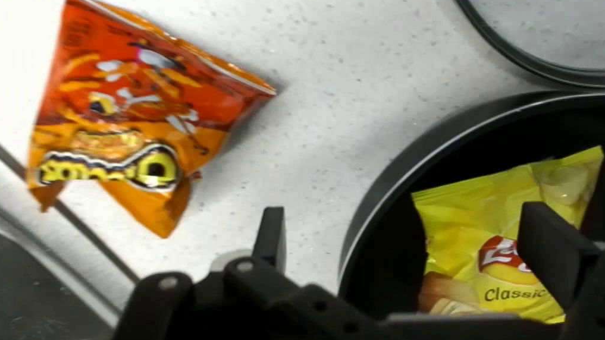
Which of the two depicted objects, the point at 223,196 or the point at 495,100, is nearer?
the point at 495,100

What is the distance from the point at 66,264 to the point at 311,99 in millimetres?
210

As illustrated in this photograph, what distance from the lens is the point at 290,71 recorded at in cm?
26.8

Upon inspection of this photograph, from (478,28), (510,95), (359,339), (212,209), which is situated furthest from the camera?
(212,209)

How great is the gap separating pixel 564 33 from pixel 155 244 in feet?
1.005

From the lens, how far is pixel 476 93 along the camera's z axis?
0.281 metres

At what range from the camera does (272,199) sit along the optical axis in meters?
0.304

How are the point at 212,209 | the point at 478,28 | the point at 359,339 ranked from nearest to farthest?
the point at 359,339 < the point at 478,28 < the point at 212,209

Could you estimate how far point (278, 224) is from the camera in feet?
0.465

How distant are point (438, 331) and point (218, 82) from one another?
0.611ft

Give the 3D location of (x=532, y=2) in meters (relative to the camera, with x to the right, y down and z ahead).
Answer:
(0.140, -0.102, 0.259)

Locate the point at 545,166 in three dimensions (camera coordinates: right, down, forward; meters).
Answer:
(0.152, -0.002, 0.265)

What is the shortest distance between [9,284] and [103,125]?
0.362 meters

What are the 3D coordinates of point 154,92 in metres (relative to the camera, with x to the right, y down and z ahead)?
(-0.075, -0.039, 0.225)

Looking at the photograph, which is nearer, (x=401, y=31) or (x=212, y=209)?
(x=401, y=31)

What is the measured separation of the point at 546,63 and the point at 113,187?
268 mm

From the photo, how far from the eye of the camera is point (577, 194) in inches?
10.25

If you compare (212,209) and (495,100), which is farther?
(212,209)

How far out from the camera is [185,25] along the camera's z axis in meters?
0.254

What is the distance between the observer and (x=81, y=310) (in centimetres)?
49.2

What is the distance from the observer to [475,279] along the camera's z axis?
10.76 inches

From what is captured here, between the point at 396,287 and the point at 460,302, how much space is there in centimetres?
5.7

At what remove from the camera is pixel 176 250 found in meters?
0.316
